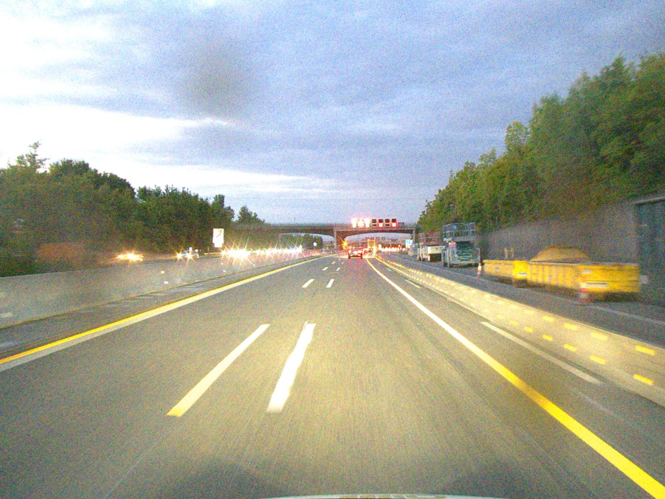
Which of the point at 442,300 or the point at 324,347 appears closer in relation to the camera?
the point at 324,347

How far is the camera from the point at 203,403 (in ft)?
21.5

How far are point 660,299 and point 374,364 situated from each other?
1000cm

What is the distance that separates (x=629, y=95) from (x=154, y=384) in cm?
2872

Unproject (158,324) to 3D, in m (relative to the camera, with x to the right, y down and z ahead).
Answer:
(-3.28, 1.36, 12.81)

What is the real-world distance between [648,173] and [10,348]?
24053 mm

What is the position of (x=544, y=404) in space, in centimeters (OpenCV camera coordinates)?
(207, 144, 649)

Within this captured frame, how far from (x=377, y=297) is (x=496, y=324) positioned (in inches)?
267

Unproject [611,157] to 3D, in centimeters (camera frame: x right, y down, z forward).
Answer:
(1373, -432, 3249)

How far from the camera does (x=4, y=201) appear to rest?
79100 millimetres

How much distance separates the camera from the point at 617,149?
3191 centimetres

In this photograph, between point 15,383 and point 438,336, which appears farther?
point 438,336

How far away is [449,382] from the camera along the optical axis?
767cm

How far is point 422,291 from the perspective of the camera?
2258 centimetres

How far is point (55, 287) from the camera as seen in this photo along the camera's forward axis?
1415cm

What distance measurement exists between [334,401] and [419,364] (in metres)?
2.37

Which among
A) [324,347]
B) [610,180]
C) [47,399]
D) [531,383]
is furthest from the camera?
[610,180]

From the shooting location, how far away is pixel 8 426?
5.71 metres

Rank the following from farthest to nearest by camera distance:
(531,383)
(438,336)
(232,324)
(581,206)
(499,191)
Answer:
(499,191) > (581,206) > (232,324) > (438,336) > (531,383)

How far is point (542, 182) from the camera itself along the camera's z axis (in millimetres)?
46891

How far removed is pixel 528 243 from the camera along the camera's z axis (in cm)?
3867

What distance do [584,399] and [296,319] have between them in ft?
26.1

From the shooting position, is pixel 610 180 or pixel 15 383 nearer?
pixel 15 383
